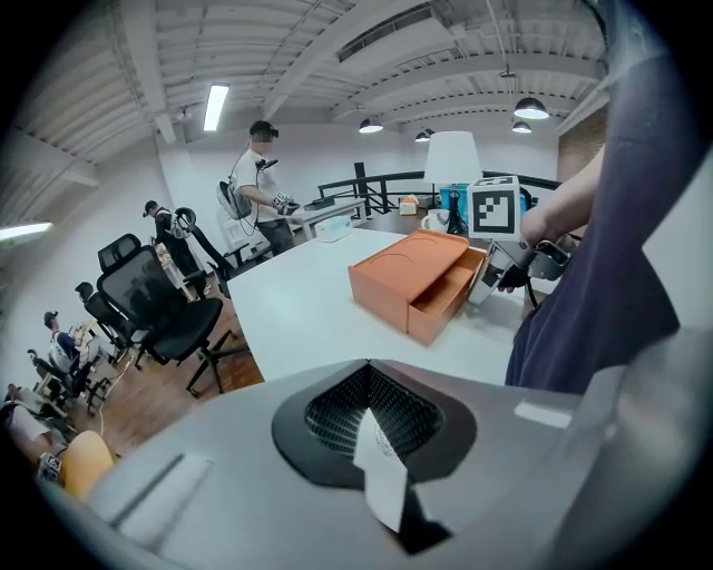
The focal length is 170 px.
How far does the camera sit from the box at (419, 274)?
About 0.28m
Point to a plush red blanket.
Plush red blanket not found
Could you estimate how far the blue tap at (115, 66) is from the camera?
Blue tap not visible
